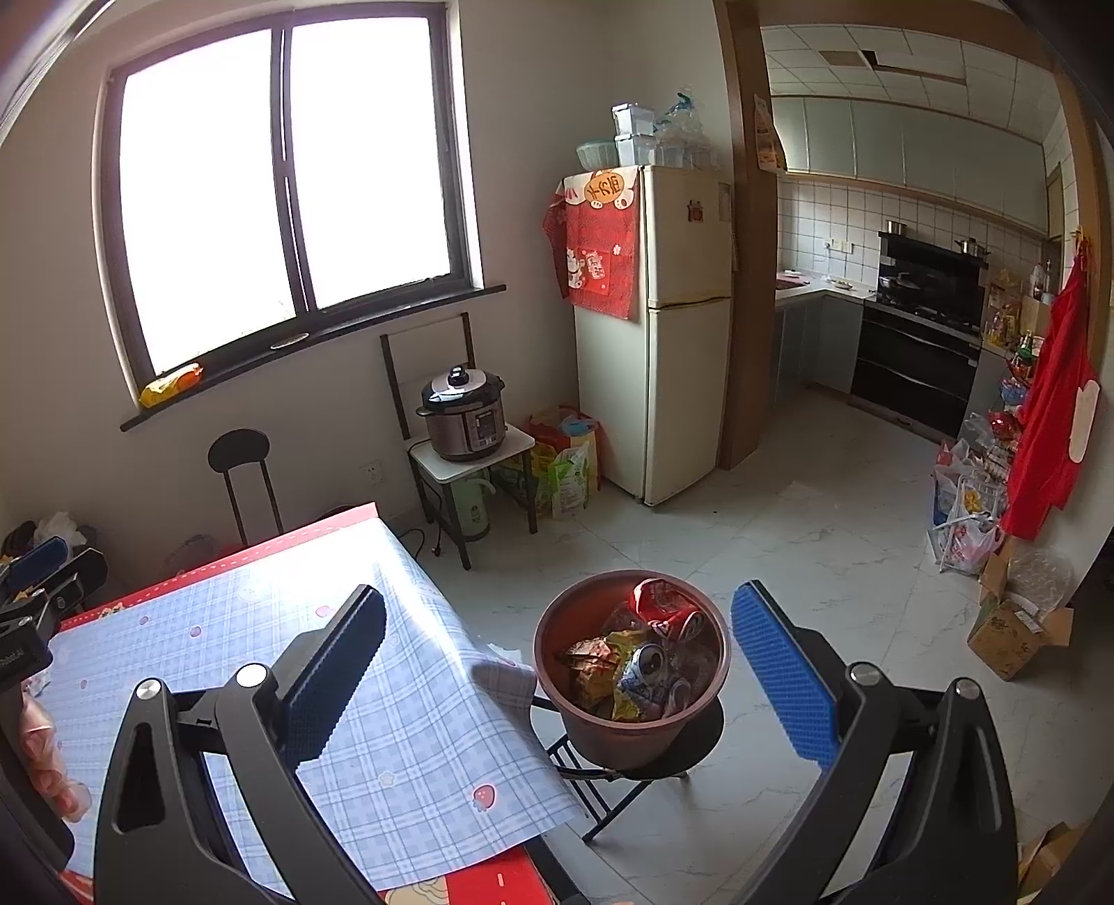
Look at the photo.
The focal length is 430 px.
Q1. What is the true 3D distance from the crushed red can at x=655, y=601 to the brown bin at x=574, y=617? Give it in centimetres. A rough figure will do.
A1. Estimated: 12 cm.

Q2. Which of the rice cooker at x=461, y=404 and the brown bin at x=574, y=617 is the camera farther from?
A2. It's the rice cooker.

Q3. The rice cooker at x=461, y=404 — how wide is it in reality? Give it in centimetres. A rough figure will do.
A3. Probably around 28 cm.

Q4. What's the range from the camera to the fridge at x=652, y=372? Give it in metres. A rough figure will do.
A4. Its depth is about 1.50 m.

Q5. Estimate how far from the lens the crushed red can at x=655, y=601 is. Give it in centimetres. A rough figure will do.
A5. 55 cm, roughly.

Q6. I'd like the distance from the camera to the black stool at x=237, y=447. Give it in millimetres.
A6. I'd say 1073 mm.

